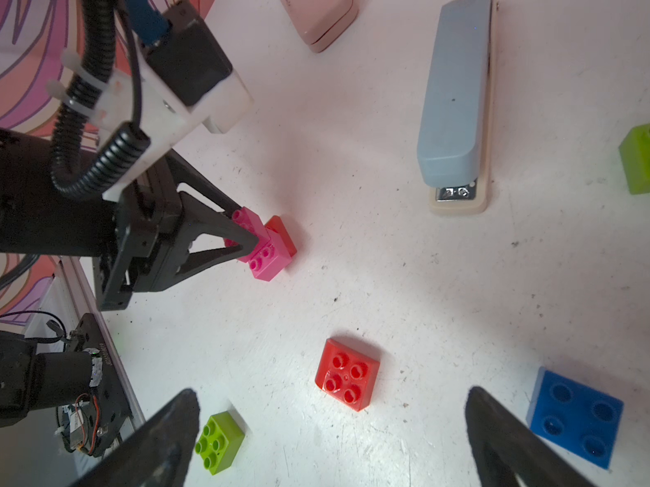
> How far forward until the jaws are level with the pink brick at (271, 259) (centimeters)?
15.7 cm
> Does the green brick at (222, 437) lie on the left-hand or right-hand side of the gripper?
left
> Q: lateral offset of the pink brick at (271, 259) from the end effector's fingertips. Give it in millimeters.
60 mm to the left
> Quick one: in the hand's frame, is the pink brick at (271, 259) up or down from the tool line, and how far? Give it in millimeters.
35 mm down
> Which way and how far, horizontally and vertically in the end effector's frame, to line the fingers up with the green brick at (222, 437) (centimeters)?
10.2 cm to the left; 16.4 cm down
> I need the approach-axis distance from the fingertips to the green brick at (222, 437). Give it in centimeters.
8.6 cm
